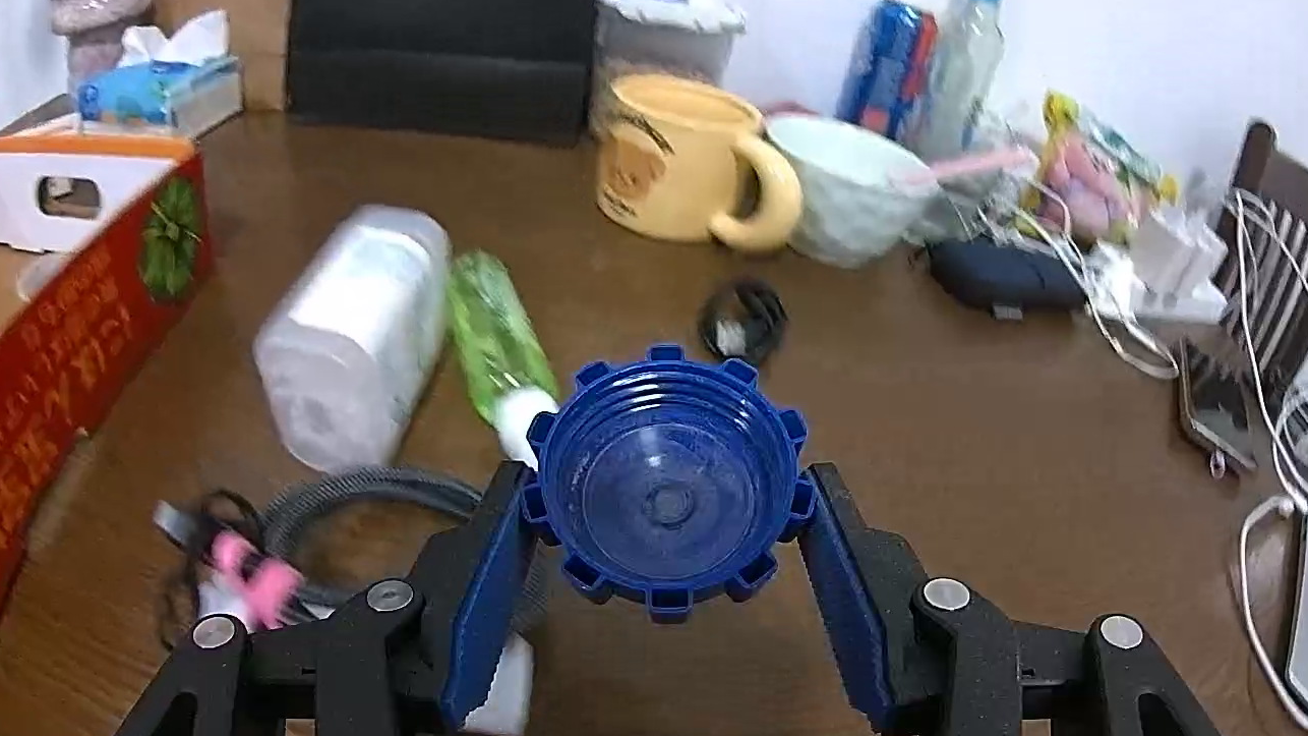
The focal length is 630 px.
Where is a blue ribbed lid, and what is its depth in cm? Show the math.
Pixel: (668, 486)
Endpoints: (576, 388), (767, 579)
Apparent size = √((767 - 576)² + (579 - 388)²) = 270 px
Physical size ≈ 4.7 cm
Distance = focal length × physical size / apparent size = 630 × 4.7 / 270 = 11.0 cm
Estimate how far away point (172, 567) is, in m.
0.143
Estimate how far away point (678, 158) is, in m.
0.343
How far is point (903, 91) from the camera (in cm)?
50.6
